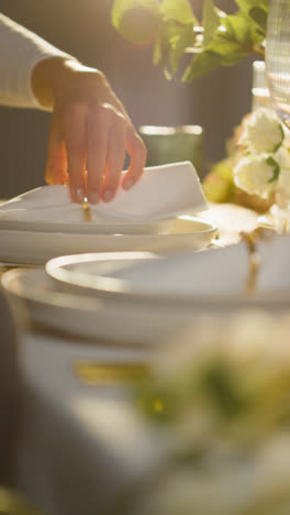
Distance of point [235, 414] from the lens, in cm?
57.5
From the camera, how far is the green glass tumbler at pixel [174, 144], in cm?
147.1
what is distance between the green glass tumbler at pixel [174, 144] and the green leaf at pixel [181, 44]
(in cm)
30.1
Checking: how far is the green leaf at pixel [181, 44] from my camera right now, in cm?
118.3
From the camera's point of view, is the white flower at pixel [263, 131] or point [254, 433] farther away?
white flower at pixel [263, 131]
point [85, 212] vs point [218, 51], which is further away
point [218, 51]
